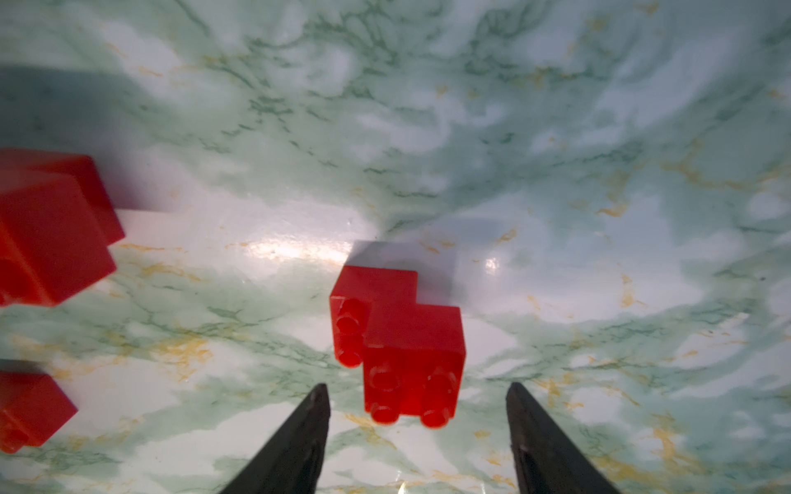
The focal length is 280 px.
Along where the gripper points, the separation between its tips and the short red lego brick located at (80,165) is 3 centimetres.
Aiming the tool tip at the short red lego brick located at (80,165) without moving forward requires 11 centimetres to the left and 7 centimetres up.
